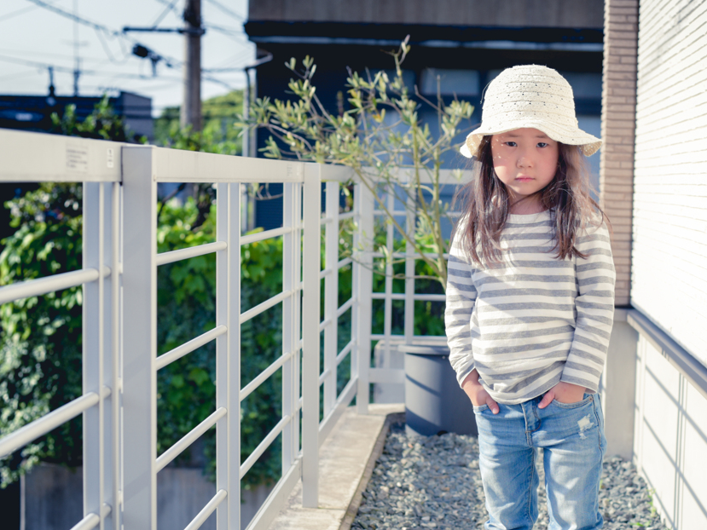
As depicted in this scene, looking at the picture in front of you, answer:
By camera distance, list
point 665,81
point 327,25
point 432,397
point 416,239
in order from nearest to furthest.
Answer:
1. point 665,81
2. point 432,397
3. point 416,239
4. point 327,25

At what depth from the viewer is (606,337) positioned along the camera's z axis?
76.5 inches

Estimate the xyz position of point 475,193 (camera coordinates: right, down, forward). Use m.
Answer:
(0.33, -0.19, 2.18)

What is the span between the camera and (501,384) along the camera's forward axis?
2001mm

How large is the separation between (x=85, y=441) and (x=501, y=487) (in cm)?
111

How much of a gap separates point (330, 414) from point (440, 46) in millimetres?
6095

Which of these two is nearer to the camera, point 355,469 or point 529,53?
point 355,469

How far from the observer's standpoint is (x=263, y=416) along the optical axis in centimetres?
576

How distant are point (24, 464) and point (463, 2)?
6.37 meters

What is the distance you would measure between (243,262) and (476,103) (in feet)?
16.8

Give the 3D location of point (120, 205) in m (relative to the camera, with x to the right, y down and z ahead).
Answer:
(-0.43, -0.11, 1.52)

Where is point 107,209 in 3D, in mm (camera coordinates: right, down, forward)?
(-442, -100, 1463)

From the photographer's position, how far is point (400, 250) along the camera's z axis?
16.2 feet

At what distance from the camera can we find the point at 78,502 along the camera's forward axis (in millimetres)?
6256

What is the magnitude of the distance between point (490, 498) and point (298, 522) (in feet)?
3.25

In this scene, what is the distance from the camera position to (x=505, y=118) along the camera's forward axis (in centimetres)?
203

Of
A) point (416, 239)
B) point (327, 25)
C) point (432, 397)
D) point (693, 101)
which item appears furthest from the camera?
point (327, 25)

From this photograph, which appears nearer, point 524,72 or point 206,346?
point 524,72

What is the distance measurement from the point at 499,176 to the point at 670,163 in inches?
49.9

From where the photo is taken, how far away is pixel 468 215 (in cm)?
215

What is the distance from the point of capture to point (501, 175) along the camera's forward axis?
81.4 inches

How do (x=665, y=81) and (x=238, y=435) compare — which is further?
(x=665, y=81)

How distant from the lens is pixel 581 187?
82.4 inches
